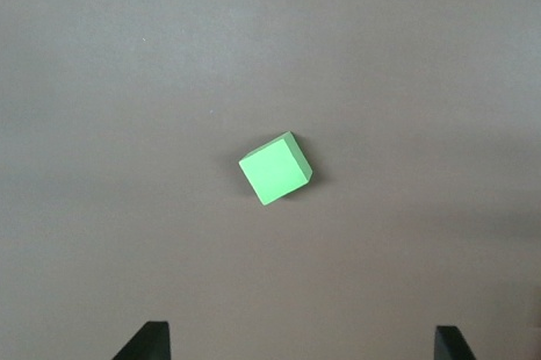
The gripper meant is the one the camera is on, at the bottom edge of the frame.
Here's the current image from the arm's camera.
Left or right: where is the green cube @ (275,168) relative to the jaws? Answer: left
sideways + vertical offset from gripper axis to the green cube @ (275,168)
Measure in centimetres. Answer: left 5.4 and up 4.3
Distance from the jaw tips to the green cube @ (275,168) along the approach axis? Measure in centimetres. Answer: 35.8
